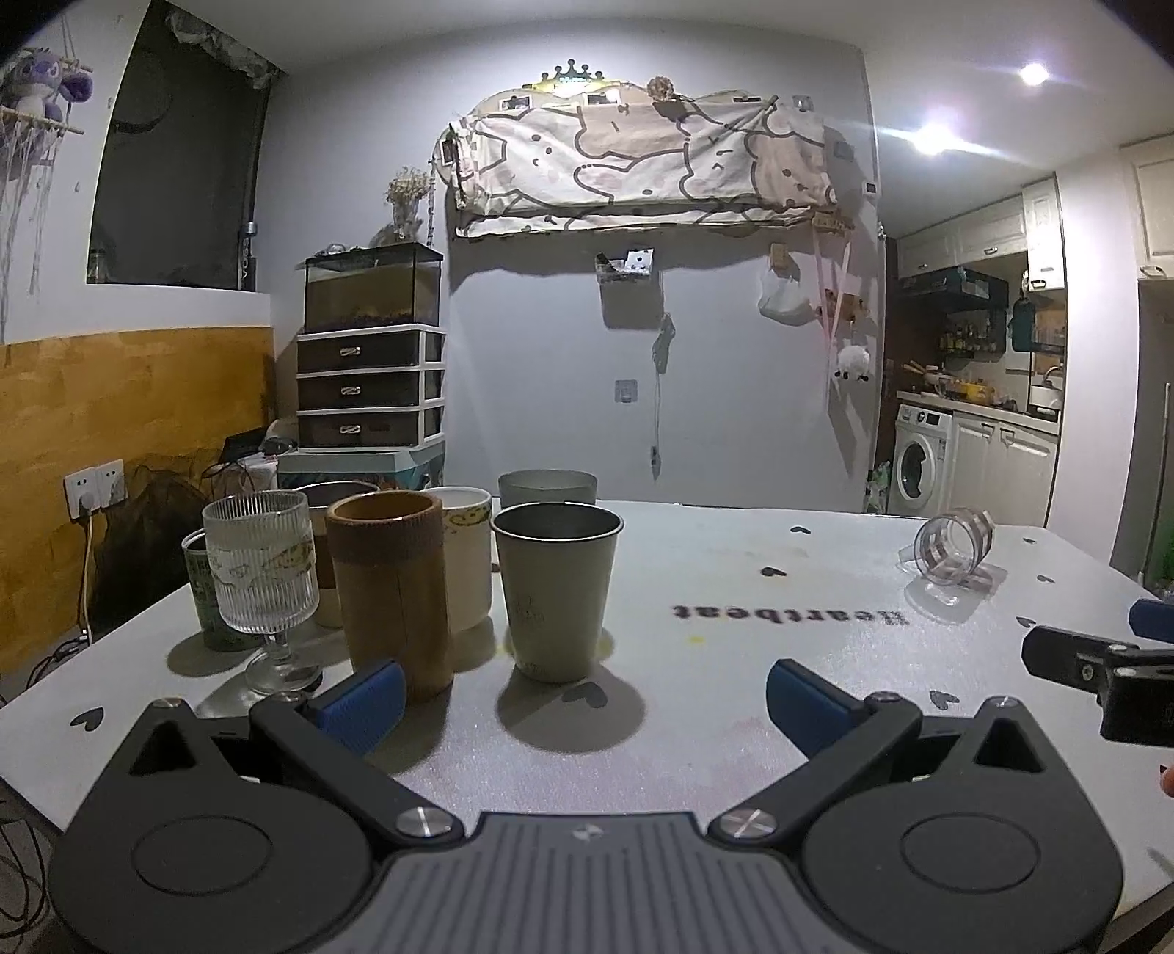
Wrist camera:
I need the width of the metal cup near 556,551.
Options: 5.4 inches | 2.5 inches | 1.1 inches
2.5 inches

How long would the metal cup near 556,551 be if I held it up to a ruler?
Options: 2.4 inches | 4.6 inches
4.6 inches

Based on this photo, what's the distance between the brown cup near 385,538 and the white mug near 467,505?
Options: 9.5 inches | 1.2 inches | 2.4 inches | 4.8 inches
4.8 inches

